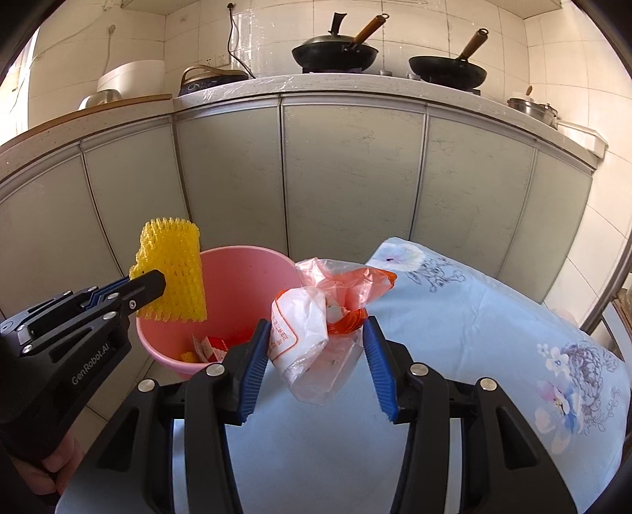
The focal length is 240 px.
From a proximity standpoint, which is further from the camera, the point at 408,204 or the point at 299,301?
the point at 408,204

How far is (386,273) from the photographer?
125 millimetres

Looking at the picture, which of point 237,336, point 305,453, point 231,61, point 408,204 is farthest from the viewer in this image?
point 231,61

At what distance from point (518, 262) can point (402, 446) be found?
90.6 cm

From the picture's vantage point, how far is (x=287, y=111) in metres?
0.582

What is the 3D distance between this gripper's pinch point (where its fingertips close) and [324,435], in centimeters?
11.0

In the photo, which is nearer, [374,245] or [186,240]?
[186,240]

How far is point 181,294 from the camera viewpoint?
153mm

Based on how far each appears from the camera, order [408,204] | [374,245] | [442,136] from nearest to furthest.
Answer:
[442,136] → [408,204] → [374,245]

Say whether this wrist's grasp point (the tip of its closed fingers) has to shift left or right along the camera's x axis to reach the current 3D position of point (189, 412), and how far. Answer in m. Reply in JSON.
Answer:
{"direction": "left", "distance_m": 0.038}

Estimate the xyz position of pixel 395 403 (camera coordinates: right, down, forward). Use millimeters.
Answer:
(25, 46, 65)

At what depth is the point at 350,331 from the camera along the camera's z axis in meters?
0.115

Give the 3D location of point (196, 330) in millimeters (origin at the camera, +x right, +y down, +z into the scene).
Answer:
(-199, 117, 358)

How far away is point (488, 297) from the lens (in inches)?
10.55

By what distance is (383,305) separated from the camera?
0.277 m

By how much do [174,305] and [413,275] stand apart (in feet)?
0.904

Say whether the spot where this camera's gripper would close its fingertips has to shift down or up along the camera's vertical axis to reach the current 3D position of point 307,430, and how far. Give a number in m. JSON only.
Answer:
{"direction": "down", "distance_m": 0.103}

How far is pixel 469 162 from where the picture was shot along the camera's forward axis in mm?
564

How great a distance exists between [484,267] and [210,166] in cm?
102.8

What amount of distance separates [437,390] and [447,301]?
0.249 m

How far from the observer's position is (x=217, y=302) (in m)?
0.387

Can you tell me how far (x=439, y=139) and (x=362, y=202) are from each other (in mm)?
302

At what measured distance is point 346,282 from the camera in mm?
123

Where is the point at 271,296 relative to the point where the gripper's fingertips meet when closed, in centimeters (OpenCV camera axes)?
(-7.6, 2.3, 26.2)

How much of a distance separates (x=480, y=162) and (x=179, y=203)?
999mm

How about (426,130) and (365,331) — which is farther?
(426,130)

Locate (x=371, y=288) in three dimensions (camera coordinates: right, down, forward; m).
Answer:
(0.028, 0.014, 0.122)
